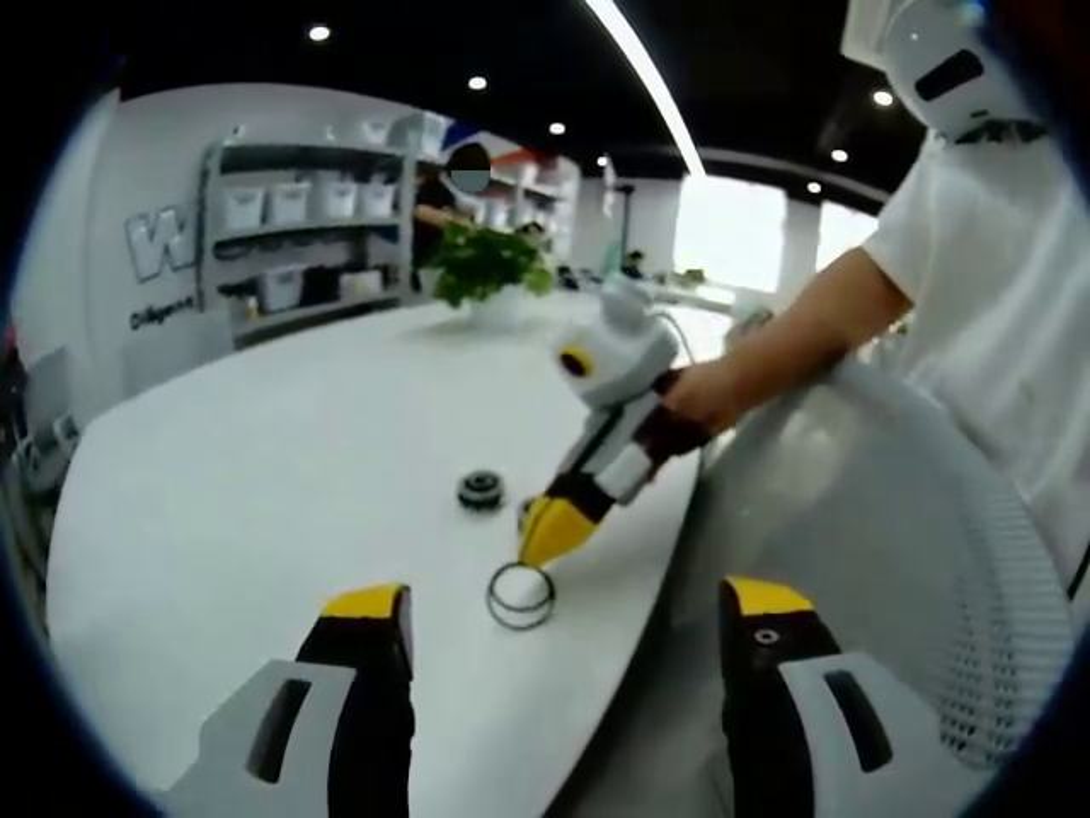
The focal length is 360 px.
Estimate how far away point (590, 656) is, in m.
0.184
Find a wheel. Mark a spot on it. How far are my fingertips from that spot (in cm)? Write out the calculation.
Where the fingertips would meet: pixel (567, 588), depth: about 11.6 cm
Wheel: pixel (482, 489), depth: about 30.1 cm
Forward = object depth - fingertip depth = 30.1 - 11.6 = 18.5 cm
Right of the fingertips: about -6.7 cm
Down from the fingertips: about 0.3 cm
Straight-line distance = sqrt(forward^2 + right^2 + down^2) = sqrt(18.5^2 + (-6.7)^2 + 0.3^2) = 19.7 cm
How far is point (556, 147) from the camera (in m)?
3.946
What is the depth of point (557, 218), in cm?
416.4
